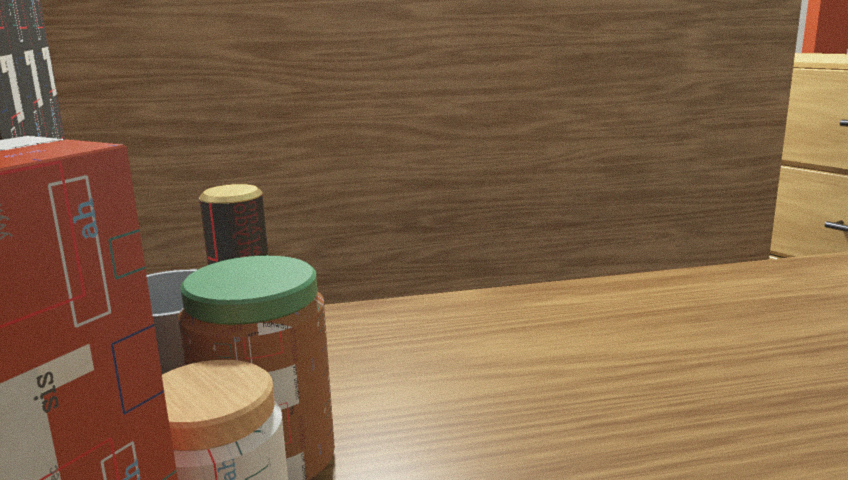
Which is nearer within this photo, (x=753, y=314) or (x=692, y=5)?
(x=753, y=314)

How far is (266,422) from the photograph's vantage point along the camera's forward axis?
1.119ft

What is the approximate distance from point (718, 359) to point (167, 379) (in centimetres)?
43.0

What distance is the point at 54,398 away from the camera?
0.24m

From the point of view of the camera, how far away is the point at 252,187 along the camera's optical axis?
2.023ft

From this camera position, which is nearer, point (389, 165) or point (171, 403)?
point (171, 403)

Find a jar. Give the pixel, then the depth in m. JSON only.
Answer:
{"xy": [272, 337], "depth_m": 0.390}

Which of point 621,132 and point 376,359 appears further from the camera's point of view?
point 621,132

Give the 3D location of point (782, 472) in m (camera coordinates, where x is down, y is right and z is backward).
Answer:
(0.142, 0.219, -0.431)

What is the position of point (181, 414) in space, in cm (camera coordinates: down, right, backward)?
(7.9, -11.0, -32.0)

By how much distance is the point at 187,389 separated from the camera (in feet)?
1.12

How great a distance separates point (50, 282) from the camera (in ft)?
0.76

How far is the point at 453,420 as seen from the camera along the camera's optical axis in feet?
1.63

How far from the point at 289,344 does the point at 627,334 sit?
0.34 m

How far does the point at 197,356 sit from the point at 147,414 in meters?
0.12

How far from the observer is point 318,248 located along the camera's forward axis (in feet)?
3.26

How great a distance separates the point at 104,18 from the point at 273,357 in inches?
25.51

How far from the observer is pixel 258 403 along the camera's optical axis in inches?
13.02
